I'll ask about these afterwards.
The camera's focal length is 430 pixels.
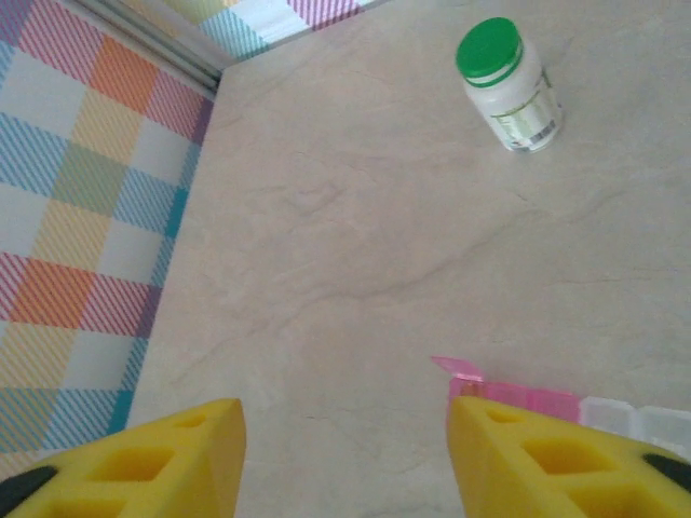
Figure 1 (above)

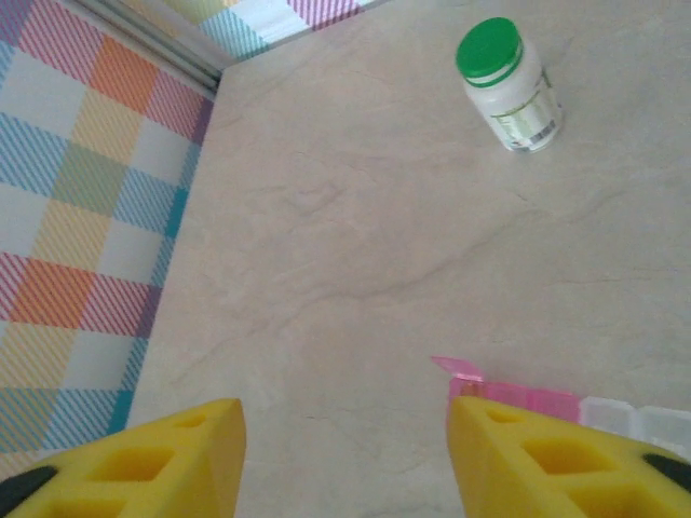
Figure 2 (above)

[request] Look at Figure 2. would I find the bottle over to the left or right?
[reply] right
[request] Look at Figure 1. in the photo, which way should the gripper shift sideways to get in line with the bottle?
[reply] right
